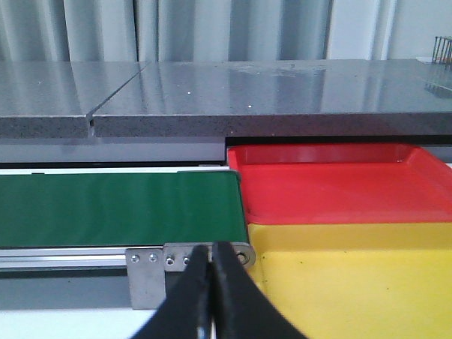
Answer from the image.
Facing the same way as the lens, would the yellow tray at (364, 288) be off to your left or right? Right
In a horizontally flipped, selfie-style version of this photo, is the yellow tray at (364, 288) on the right or left? Left
From the middle of the image, which direction, right or left, should a sideways sweep go so that it meets the green conveyor belt at (37, 210) on its way to the border? Left
Seen from the wrist camera, if the gripper carried a box over to the green conveyor belt at (37, 210), which way would the gripper move, right or left? Left
